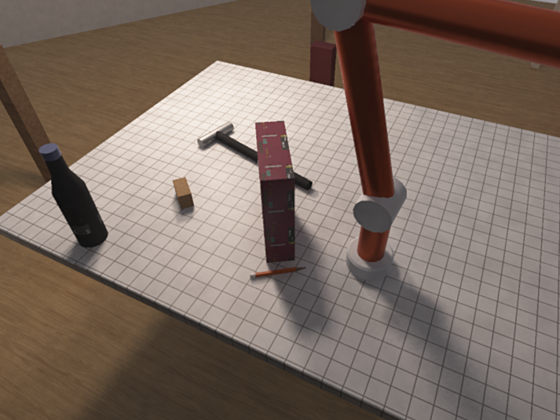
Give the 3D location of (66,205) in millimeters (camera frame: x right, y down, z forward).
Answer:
(-397, -9, 775)

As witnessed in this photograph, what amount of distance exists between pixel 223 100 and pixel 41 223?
622 mm

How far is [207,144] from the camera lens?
1.098 meters

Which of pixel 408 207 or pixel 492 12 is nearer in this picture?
pixel 492 12

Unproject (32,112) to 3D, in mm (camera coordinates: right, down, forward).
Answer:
(-1094, -431, 1839)

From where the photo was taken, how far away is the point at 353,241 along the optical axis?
2.654ft

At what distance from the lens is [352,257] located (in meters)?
0.780

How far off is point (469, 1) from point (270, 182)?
0.371 m

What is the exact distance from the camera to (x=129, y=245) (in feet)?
2.833

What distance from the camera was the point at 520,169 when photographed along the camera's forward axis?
1.008 m

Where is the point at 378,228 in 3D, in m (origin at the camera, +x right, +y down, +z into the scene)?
(0.167, 0.032, 0.685)

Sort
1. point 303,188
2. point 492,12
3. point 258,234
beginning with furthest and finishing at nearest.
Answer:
point 303,188
point 258,234
point 492,12

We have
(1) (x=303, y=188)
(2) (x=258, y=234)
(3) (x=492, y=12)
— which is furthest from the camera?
(1) (x=303, y=188)

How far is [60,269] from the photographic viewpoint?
174.4 centimetres

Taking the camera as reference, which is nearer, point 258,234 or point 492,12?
point 492,12

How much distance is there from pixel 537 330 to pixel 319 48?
1818mm

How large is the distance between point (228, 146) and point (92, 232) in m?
0.409

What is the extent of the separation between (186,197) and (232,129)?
31.3cm

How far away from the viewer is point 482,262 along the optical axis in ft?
2.646

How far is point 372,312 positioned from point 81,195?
0.581 meters

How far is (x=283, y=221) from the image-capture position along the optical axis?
74.1cm

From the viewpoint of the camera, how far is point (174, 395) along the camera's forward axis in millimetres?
1364
